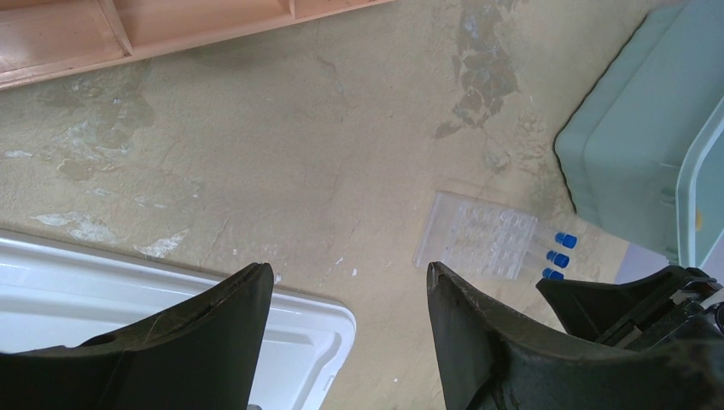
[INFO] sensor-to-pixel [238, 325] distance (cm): 10.8
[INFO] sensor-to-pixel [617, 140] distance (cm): 37.2
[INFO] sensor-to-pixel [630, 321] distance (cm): 27.5
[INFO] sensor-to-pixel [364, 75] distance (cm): 27.1
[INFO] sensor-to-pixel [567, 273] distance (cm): 57.2
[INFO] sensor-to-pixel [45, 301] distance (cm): 19.3
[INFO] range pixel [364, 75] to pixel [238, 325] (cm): 21.3
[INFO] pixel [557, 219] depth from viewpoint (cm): 50.3
